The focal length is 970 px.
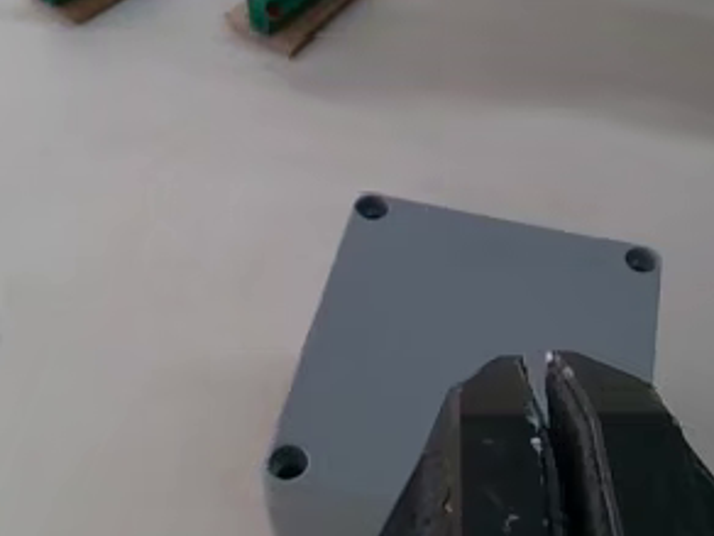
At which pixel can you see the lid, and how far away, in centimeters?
(470, 319), 19.6 centimeters

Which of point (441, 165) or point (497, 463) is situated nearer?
point (497, 463)

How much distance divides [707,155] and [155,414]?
19.2cm

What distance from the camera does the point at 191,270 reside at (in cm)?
28.2

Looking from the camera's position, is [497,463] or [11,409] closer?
[497,463]

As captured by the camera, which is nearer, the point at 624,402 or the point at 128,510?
the point at 624,402

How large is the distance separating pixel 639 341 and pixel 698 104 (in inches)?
6.32

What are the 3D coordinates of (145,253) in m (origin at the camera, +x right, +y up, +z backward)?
(-0.061, 0.004, -0.287)

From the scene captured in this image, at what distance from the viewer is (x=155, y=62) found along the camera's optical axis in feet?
1.114

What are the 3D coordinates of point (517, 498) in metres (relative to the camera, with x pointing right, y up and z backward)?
(0.011, -0.016, -0.067)

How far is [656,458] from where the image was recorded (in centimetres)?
6.9

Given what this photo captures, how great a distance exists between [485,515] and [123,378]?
0.206m

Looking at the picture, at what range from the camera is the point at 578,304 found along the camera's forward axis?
198 millimetres

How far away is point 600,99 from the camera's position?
0.324 m

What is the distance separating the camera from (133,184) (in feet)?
0.998

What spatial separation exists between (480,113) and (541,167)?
0.100 ft

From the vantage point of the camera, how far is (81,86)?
1.092 feet

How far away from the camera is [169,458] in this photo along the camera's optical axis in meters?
0.244
